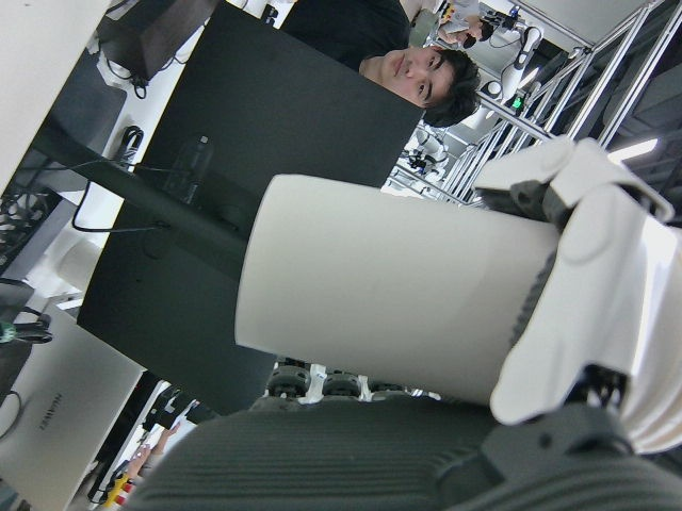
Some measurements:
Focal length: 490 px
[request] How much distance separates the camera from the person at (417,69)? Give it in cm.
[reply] Approximately 124.1 cm.
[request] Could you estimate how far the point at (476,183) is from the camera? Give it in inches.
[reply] The depth is 5.4 in.
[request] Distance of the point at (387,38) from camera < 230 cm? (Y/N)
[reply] Y.
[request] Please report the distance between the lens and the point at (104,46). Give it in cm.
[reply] 61.9 cm, roughly.
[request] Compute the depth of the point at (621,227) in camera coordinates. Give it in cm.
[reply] 9.0 cm or so.
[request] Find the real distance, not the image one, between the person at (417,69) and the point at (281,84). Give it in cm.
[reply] My estimate is 68.5 cm.
